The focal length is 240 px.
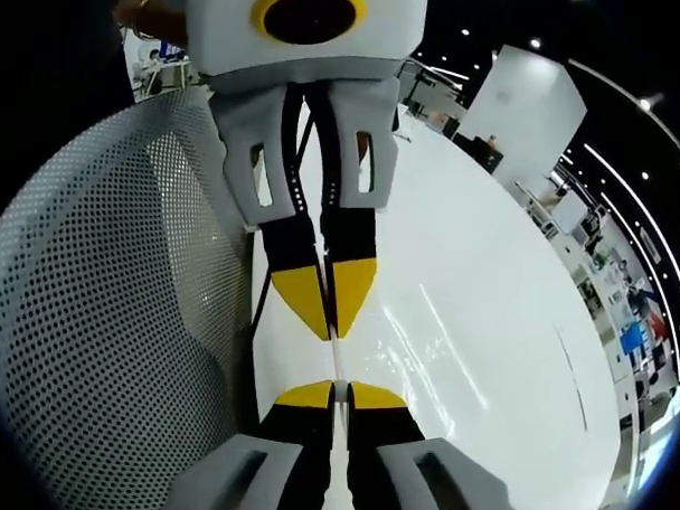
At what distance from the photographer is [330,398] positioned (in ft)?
0.278

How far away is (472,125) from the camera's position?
6.884ft

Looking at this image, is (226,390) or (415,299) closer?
(226,390)

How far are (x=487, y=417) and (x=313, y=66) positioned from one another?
0.316 m

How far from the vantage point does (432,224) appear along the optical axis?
1.278 ft

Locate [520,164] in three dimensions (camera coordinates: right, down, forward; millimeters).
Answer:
(1840, -944, 1758)

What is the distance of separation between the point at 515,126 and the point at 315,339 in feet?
8.979

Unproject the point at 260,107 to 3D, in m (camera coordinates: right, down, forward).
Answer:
(-0.032, -0.060, 0.078)

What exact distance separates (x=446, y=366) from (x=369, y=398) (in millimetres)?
165

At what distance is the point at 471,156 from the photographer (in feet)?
6.718

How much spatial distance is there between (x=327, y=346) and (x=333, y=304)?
8.7 cm

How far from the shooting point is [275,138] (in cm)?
8.6

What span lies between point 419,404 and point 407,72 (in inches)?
241.62

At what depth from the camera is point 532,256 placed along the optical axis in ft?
1.786

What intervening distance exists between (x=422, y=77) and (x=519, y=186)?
4040 mm

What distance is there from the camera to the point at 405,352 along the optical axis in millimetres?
203

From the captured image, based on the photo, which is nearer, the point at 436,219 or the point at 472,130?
the point at 436,219

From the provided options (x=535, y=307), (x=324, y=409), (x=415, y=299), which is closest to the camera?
(x=324, y=409)

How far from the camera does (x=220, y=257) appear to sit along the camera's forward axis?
18.0 centimetres

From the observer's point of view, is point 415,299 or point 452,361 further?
point 415,299

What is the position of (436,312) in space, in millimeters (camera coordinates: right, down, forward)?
(112, 66, 252)

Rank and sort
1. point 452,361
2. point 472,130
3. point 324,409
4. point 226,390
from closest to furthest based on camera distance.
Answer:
point 324,409 → point 226,390 → point 452,361 → point 472,130

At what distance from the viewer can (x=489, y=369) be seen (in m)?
0.218
